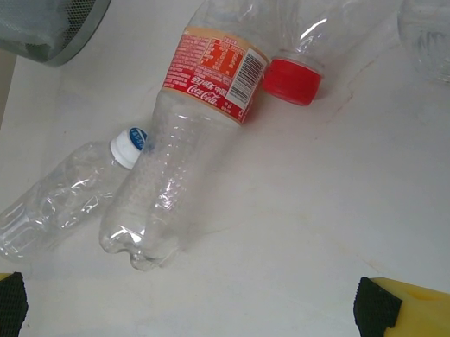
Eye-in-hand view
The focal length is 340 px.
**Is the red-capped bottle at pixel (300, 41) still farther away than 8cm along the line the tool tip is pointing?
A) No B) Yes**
B

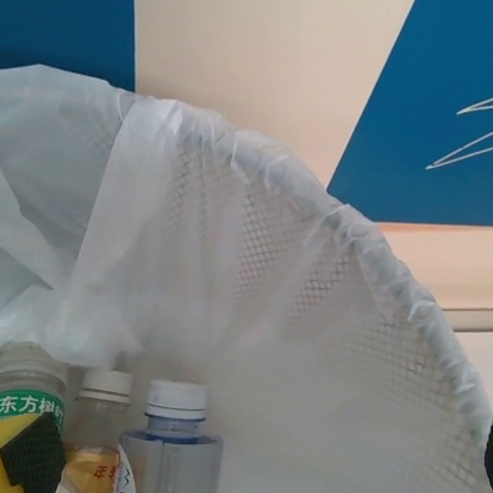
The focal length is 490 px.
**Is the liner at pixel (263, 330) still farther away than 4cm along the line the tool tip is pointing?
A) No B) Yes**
B

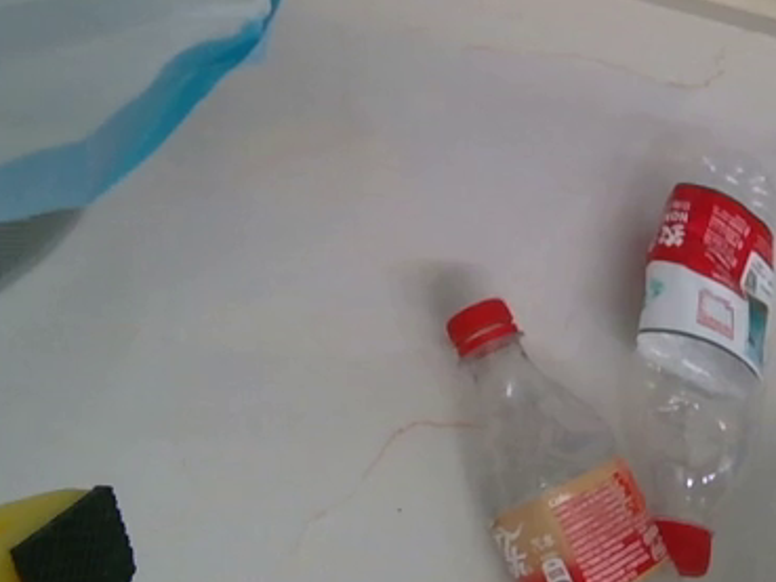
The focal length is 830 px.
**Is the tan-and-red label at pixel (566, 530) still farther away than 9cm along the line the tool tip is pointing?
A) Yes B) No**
A

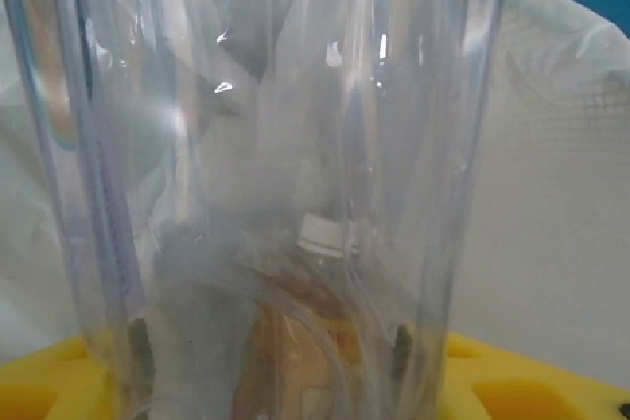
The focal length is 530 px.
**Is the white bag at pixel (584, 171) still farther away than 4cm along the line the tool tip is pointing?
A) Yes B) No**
A

